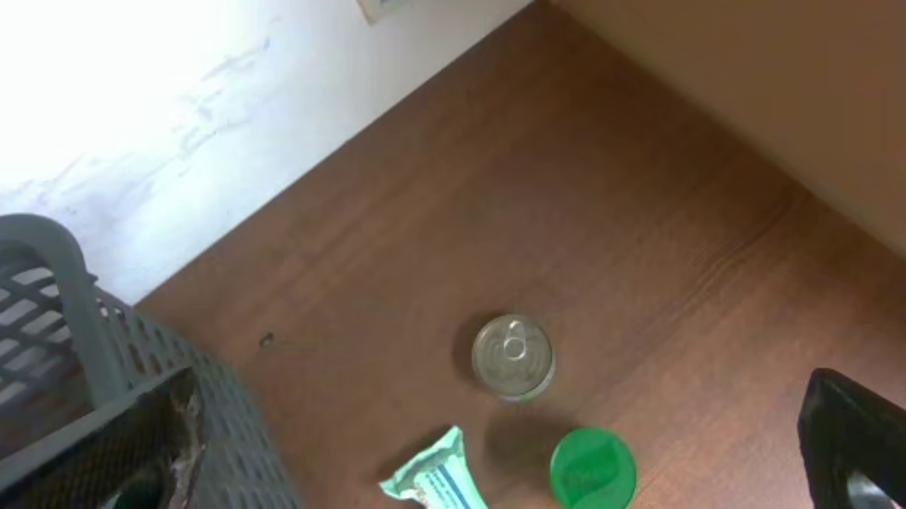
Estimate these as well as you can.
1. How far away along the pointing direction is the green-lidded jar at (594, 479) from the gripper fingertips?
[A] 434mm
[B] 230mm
[B] 230mm
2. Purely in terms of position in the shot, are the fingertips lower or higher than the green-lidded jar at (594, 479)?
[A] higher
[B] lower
[A] higher
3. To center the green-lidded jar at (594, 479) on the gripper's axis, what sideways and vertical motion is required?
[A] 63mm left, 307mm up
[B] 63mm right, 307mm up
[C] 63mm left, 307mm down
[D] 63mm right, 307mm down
[D] 63mm right, 307mm down
